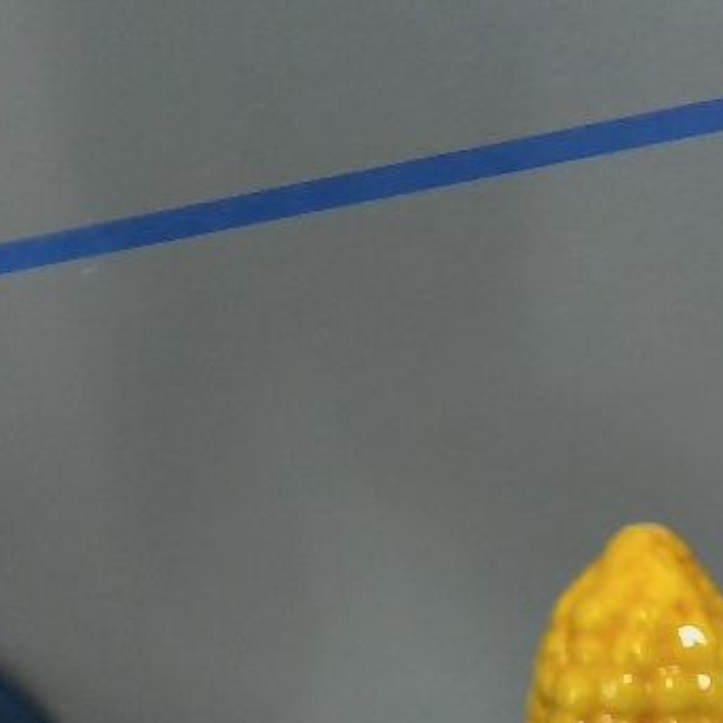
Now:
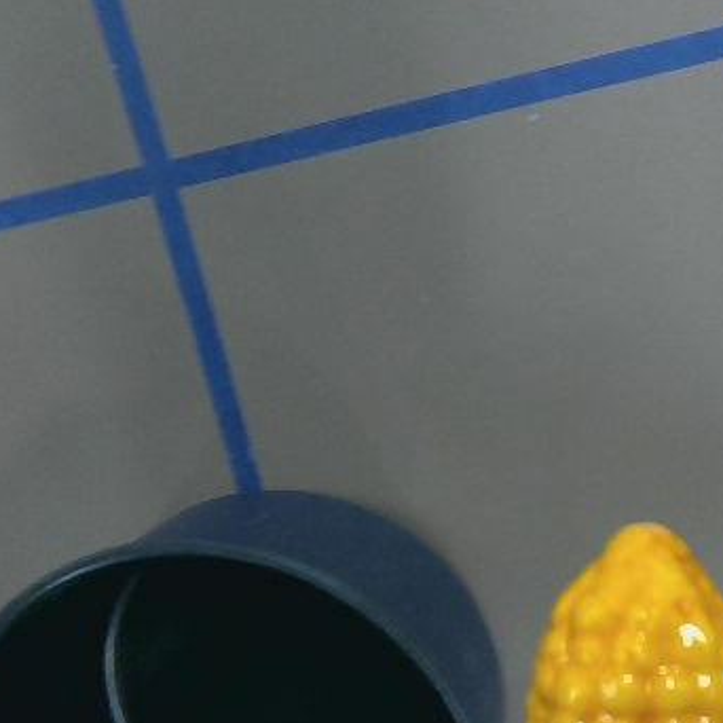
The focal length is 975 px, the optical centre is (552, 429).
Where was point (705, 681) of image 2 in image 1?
moved
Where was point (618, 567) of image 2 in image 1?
moved
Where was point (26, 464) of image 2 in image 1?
out of view
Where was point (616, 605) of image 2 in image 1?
moved
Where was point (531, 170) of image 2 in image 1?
out of view
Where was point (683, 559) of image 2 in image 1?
moved
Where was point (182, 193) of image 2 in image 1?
out of view
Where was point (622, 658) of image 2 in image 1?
moved
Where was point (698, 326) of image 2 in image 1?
[28, 503]
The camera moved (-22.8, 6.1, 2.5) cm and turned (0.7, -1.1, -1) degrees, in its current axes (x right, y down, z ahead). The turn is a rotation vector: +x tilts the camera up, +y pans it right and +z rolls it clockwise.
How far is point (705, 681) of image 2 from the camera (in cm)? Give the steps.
Match in image 1: it moved, so can't triangulate
Depth ~ 13.7 cm
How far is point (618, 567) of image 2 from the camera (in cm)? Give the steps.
Match in image 1: it moved, so can't triangulate
Depth ~ 14.8 cm
